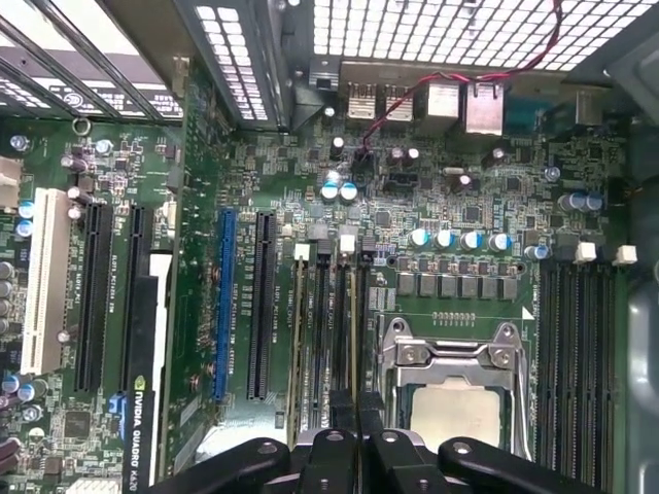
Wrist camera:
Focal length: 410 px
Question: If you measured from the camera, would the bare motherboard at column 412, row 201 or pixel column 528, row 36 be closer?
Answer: Pixel column 528, row 36.

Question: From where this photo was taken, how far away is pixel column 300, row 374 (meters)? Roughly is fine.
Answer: Approx. 0.20 meters.

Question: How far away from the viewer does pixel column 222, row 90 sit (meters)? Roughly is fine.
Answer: Approx. 0.16 meters.

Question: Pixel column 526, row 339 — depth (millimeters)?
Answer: Approx. 205 millimeters.

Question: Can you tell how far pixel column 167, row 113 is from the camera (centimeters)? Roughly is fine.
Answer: Approx. 19 centimeters.

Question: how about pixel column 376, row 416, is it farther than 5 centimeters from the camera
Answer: Yes.

